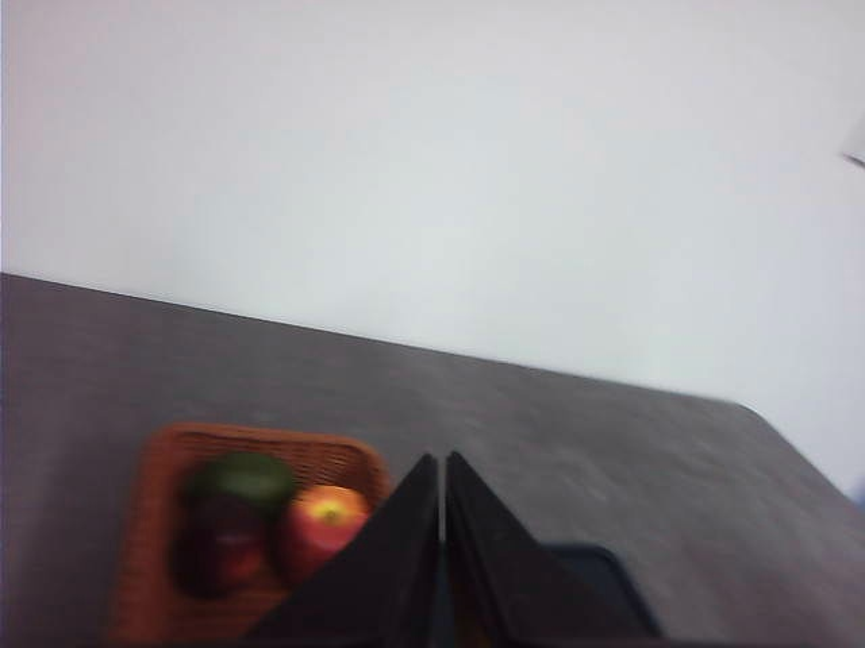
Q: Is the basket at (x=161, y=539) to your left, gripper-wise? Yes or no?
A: yes
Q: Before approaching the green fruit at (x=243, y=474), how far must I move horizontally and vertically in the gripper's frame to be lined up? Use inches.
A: The gripper should go 6.0 inches left and 7.9 inches down.
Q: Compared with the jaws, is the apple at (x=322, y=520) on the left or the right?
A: Left, as far as I can tell.
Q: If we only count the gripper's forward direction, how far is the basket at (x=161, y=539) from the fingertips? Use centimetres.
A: Still 24.4 centimetres.
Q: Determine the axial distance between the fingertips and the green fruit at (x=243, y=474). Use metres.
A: 0.296 metres in the pointing direction.
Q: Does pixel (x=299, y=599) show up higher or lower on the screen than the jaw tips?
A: In the picture, pixel (x=299, y=599) appears lower than the jaw tips.
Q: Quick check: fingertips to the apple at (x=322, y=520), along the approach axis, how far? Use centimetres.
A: 26.6 centimetres in the pointing direction.
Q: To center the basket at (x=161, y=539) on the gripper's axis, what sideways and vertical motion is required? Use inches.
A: The sideways and vertical offset from the gripper's axis to the basket at (x=161, y=539) is 7.7 inches left and 8.6 inches down.
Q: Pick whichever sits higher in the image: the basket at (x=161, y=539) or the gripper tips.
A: In the image, the gripper tips appear higher than the basket at (x=161, y=539).
